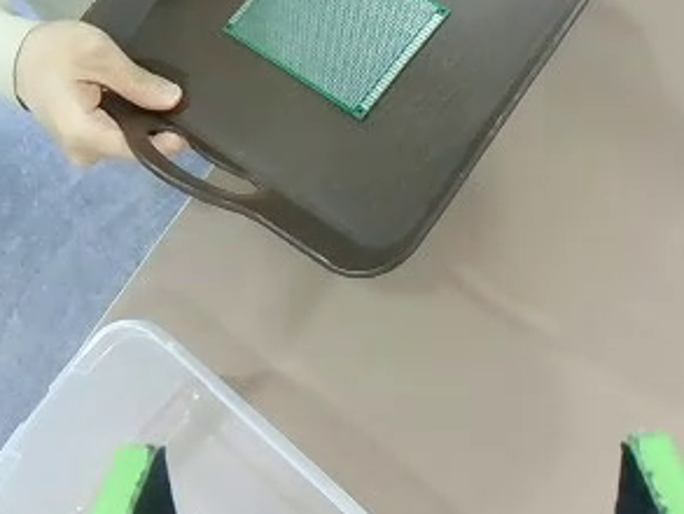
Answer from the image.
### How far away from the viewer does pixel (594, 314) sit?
23 inches

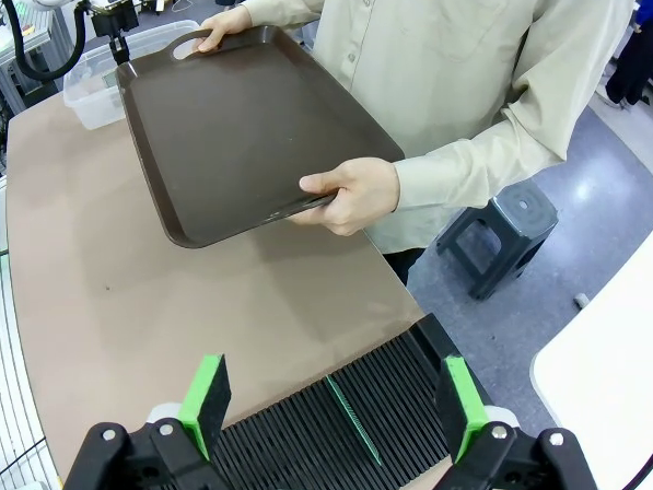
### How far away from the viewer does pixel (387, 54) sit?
19 inches

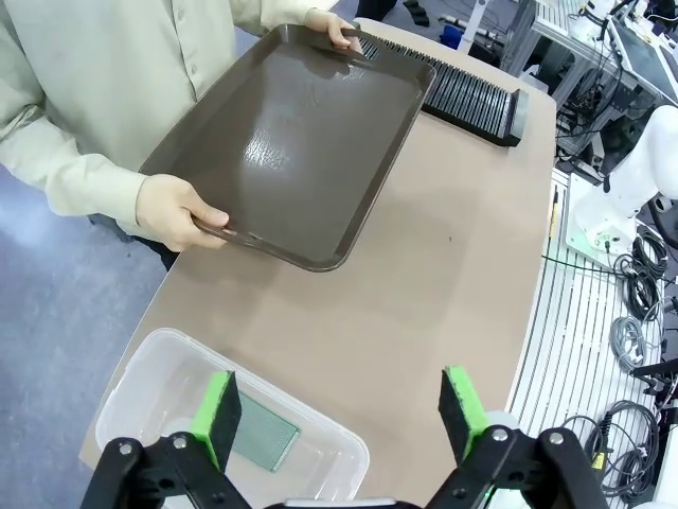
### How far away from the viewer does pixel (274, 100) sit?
20 inches

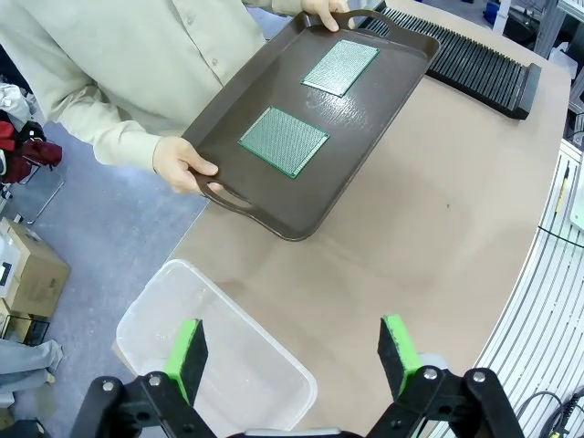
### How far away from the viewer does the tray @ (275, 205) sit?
17 inches

